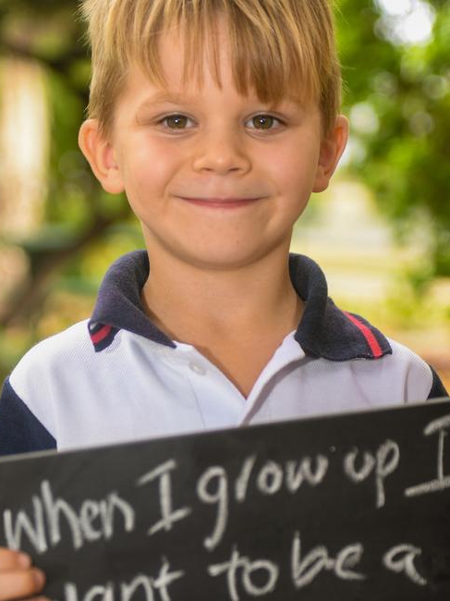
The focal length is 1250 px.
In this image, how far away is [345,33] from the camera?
21.2 ft

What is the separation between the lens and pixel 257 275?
154cm

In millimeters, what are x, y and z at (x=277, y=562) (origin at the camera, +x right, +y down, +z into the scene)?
(55, 272, 1298)

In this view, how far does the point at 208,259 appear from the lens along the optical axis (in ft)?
4.84

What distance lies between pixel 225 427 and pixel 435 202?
5452mm

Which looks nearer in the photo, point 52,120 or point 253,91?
point 253,91

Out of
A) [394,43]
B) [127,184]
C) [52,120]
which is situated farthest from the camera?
[52,120]

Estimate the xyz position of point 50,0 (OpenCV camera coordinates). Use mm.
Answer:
(-1512, -2595, 10856)

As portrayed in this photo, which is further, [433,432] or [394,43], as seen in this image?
[394,43]

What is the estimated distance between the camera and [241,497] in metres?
1.29

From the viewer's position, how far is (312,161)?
1484mm

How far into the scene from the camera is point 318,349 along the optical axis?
150cm

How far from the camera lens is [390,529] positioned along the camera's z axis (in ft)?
4.34

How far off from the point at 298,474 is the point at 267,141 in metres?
0.39

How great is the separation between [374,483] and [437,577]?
0.41 ft

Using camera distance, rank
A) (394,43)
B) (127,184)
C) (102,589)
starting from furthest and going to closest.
(394,43) > (127,184) > (102,589)

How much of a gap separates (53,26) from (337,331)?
34.2 feet

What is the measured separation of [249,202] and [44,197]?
11178mm

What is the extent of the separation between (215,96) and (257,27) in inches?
3.5

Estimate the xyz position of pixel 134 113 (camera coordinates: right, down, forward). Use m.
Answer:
(-0.11, -0.22, 1.45)

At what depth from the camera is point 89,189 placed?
1167 cm

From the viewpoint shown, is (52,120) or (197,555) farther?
(52,120)

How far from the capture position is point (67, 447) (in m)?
1.42
